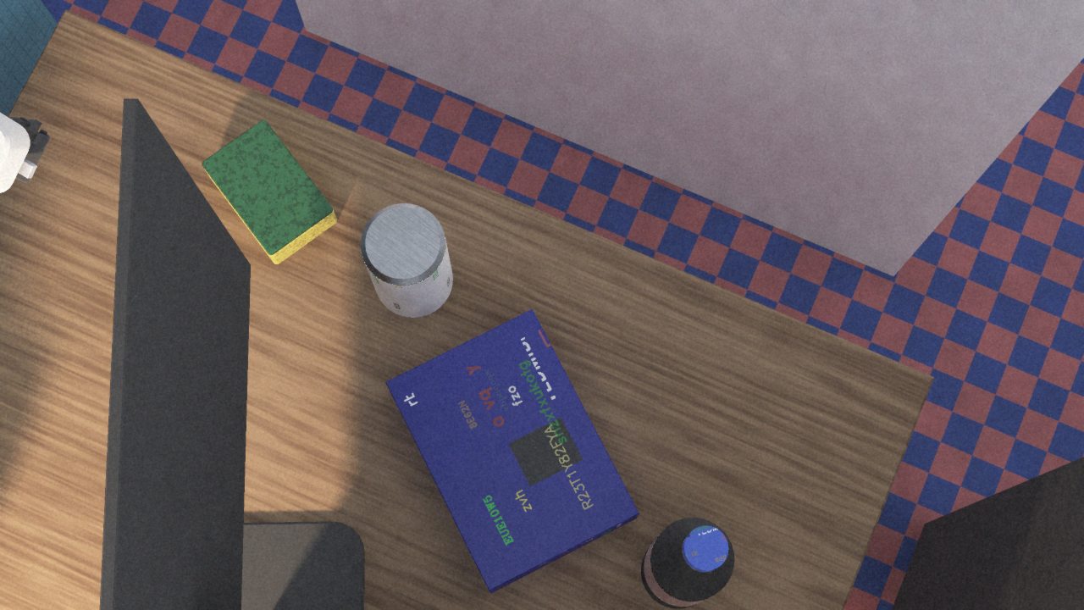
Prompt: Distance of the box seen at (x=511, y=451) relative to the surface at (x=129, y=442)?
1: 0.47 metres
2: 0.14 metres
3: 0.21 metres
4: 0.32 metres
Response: 1: 0.47 metres

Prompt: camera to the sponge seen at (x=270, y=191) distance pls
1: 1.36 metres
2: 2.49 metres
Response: 1: 1.36 metres

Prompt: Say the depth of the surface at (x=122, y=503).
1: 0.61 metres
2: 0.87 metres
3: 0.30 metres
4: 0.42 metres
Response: 2: 0.87 metres

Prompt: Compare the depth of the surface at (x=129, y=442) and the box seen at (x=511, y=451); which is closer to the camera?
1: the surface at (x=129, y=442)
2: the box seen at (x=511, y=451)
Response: 1: the surface at (x=129, y=442)

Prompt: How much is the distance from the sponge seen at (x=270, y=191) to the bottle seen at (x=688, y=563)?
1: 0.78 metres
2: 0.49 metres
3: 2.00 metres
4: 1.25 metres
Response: 2: 0.49 metres

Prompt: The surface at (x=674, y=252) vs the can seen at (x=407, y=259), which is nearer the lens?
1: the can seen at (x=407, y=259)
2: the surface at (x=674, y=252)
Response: 1: the can seen at (x=407, y=259)

